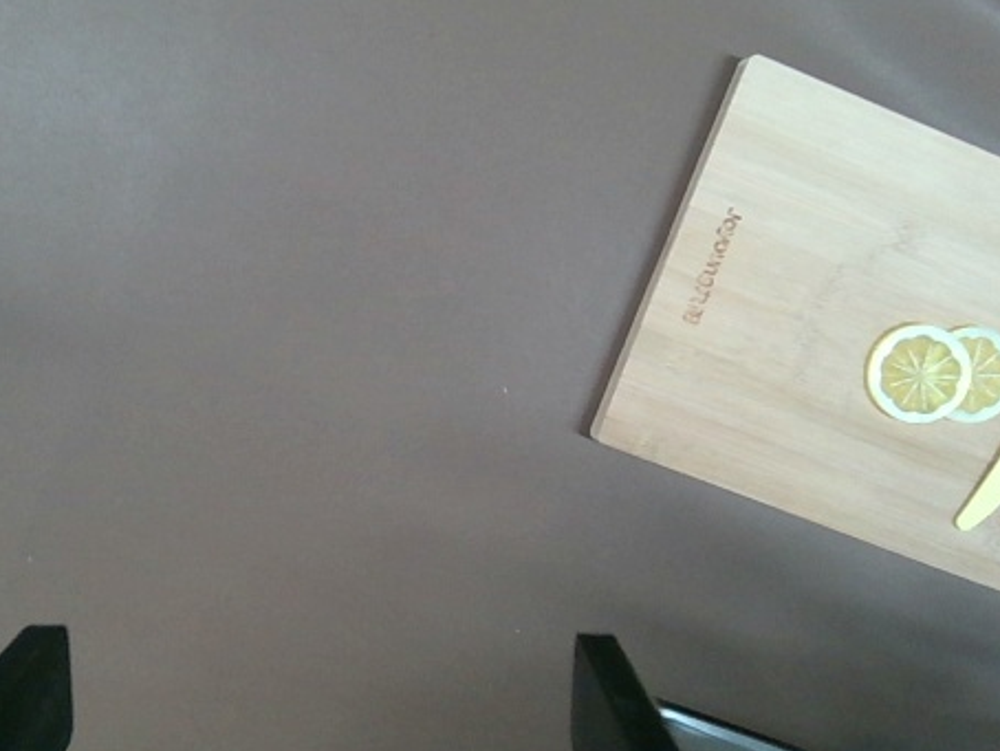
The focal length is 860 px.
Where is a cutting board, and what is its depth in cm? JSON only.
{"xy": [838, 221], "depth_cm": 50.0}
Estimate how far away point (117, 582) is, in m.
0.517
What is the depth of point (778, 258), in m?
0.501
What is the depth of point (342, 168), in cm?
49.6
